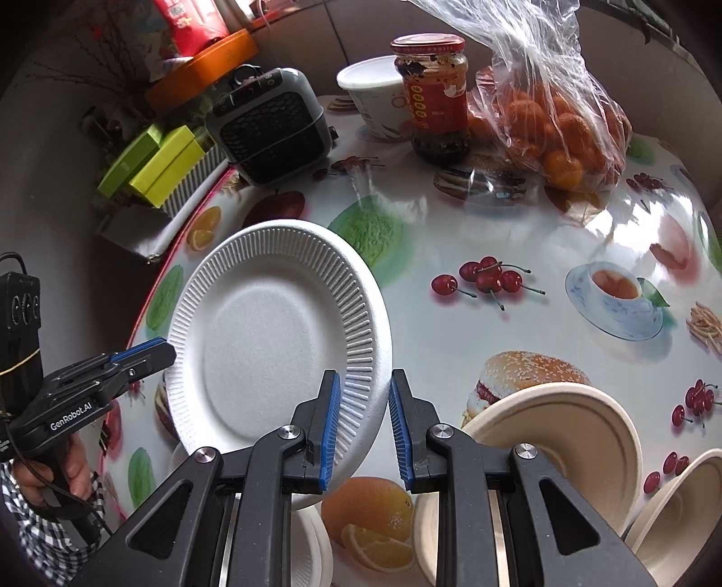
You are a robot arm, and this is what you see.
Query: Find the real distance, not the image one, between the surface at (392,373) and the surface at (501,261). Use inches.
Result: 5.5 in or so.
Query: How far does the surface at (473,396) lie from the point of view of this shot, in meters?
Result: I'd estimate 0.164 m.
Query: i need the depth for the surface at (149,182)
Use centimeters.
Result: Depth: 35.4 cm.
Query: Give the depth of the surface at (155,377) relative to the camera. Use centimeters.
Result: Close to 25.4 cm.
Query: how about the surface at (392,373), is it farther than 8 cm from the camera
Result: Yes.
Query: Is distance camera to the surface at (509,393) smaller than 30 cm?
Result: Yes.
